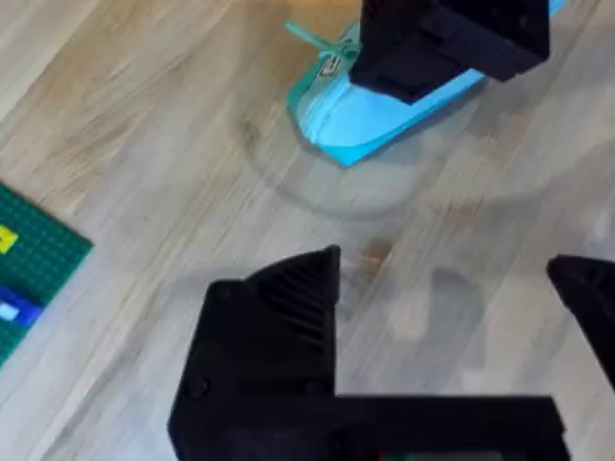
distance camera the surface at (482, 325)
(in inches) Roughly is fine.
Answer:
14 inches
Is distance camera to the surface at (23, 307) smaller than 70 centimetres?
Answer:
yes
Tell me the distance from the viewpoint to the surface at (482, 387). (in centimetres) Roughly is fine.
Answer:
35 centimetres
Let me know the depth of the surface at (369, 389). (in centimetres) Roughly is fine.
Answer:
35 centimetres
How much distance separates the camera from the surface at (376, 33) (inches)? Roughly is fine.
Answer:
9 inches
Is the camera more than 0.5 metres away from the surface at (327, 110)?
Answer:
no
